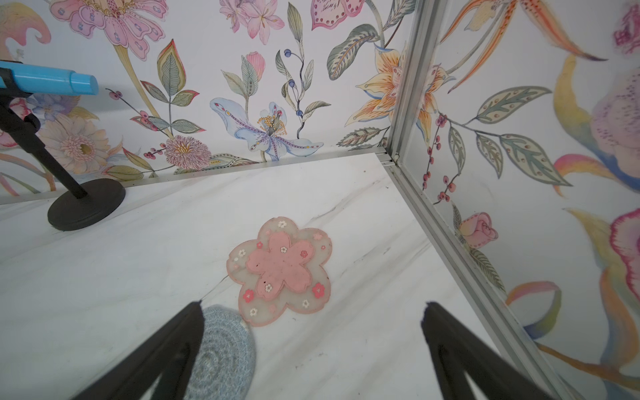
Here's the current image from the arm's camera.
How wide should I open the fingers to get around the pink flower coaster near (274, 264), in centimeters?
13.6 centimeters
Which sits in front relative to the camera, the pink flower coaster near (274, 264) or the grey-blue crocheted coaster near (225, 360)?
The grey-blue crocheted coaster
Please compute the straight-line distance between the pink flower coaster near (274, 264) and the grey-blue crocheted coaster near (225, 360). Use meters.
0.114 meters
